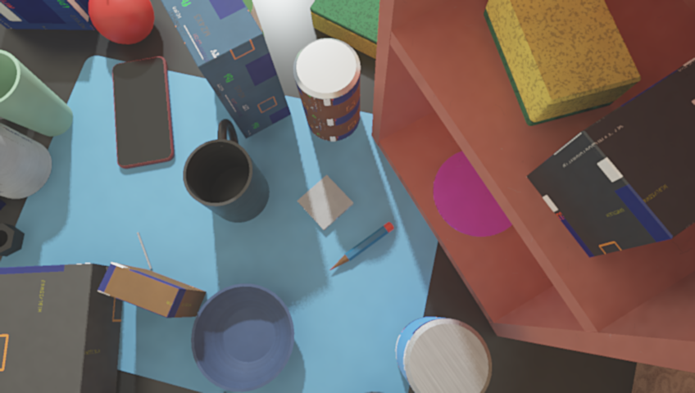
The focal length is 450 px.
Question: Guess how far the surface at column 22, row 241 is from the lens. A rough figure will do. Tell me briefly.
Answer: Somewhere near 529 mm.

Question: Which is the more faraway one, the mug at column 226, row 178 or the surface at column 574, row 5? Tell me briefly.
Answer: That's the mug at column 226, row 178.

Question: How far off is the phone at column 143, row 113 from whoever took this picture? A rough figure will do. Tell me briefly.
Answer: It's roughly 558 mm from the lens.

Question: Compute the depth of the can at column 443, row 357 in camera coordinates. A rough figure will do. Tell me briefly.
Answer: Close to 383 mm.

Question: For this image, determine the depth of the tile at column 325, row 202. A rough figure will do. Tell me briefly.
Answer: Its depth is about 525 mm.

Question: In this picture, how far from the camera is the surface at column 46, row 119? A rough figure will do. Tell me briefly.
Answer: The surface at column 46, row 119 sits about 524 mm away.

